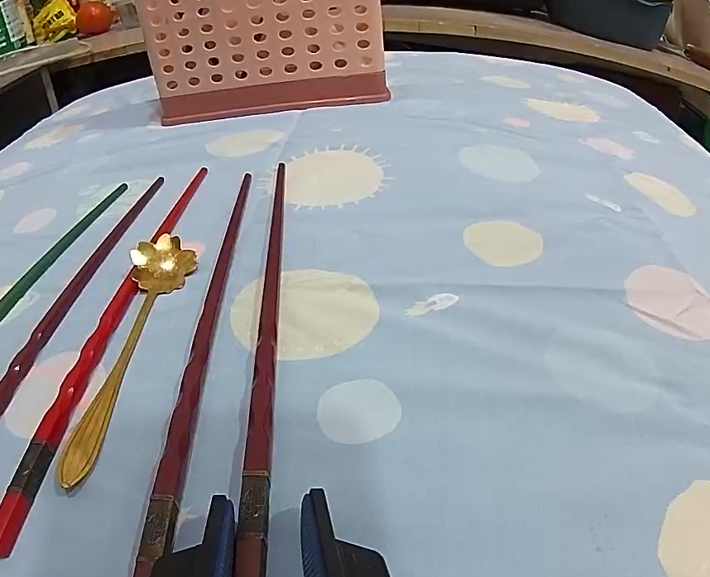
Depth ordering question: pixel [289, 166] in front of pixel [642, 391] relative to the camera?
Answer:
No.
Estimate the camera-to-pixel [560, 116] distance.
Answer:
Roughly 37.0 cm.
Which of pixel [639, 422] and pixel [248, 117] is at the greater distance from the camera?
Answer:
Pixel [248, 117] is deeper.
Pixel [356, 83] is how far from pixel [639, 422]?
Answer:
~32.7 cm
